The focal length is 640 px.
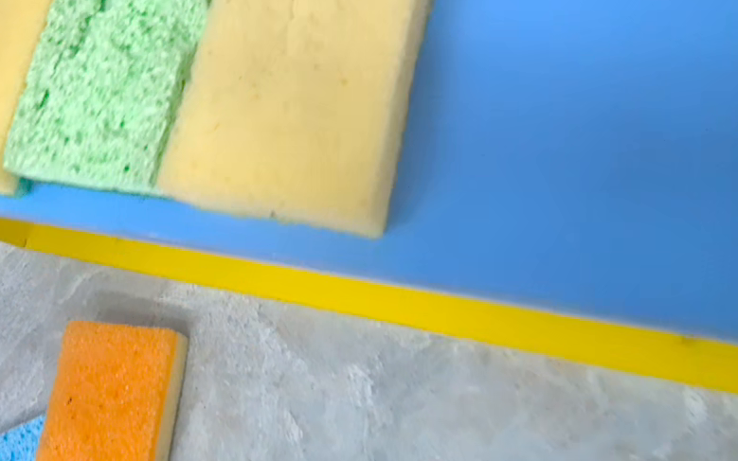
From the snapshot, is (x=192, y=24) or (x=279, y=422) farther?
(x=279, y=422)

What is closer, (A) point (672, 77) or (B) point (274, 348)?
(A) point (672, 77)

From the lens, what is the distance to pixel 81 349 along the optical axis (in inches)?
13.40

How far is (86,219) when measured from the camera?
0.713 ft

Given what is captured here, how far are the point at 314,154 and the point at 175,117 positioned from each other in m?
0.06

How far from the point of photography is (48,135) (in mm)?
206

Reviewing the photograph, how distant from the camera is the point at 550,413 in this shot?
0.30 metres

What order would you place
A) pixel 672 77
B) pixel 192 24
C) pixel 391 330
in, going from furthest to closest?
pixel 391 330
pixel 192 24
pixel 672 77

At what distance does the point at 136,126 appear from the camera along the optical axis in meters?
0.20

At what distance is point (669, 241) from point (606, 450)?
151mm

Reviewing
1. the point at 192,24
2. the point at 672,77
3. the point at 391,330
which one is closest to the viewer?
the point at 672,77

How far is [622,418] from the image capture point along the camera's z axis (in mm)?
290

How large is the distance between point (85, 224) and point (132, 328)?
0.449 ft

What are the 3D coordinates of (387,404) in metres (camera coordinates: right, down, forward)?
(0.005, 0.075, 0.317)

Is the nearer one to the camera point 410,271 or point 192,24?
point 410,271

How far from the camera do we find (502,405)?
0.30 metres

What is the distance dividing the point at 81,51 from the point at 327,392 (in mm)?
194

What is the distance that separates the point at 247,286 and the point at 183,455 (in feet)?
0.29

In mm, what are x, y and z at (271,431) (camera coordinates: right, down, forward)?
(-52, 93, 329)

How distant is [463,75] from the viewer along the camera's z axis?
18.7 cm

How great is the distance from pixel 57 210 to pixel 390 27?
13.9 centimetres

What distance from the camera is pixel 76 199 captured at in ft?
0.72

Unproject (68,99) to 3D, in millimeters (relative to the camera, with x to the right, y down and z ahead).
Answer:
(-107, -43, 207)
